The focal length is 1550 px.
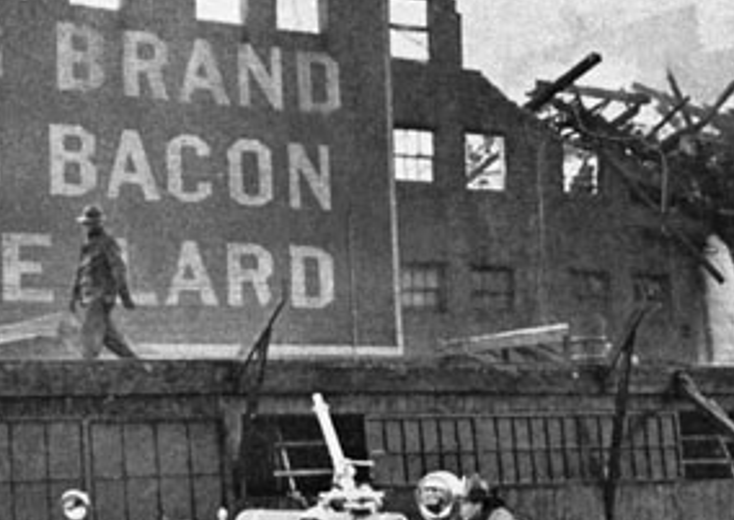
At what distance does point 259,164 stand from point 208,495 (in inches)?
538

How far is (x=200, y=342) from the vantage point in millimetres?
27165

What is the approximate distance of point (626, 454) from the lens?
18119 mm

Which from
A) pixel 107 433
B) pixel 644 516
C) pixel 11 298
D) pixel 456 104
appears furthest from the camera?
pixel 456 104

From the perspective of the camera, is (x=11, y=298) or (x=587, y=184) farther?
(x=587, y=184)

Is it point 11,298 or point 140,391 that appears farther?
point 11,298

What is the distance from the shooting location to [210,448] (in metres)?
15.4

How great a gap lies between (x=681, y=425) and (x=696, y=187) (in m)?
15.8

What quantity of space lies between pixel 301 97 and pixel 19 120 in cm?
553

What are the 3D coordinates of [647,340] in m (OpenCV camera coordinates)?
(5.87, 1.68, 32.46)

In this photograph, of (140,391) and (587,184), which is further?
(587,184)

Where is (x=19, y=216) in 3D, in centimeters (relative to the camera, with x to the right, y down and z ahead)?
(-574, -72, 2568)

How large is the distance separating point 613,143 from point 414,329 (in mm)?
6576

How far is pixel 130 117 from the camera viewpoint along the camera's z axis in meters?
26.7

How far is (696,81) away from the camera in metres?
51.4

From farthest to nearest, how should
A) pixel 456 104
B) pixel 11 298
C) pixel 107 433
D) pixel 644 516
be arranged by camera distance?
pixel 456 104, pixel 11 298, pixel 644 516, pixel 107 433

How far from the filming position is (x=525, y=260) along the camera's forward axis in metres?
31.6

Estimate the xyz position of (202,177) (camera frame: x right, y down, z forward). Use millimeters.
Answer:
(-2913, -1463, 27625)

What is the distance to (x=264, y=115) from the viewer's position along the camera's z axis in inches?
1121

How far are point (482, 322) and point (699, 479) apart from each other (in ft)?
40.1

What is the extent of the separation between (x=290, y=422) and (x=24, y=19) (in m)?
12.5

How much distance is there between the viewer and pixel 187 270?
2727 centimetres

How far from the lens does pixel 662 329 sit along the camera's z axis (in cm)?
3275
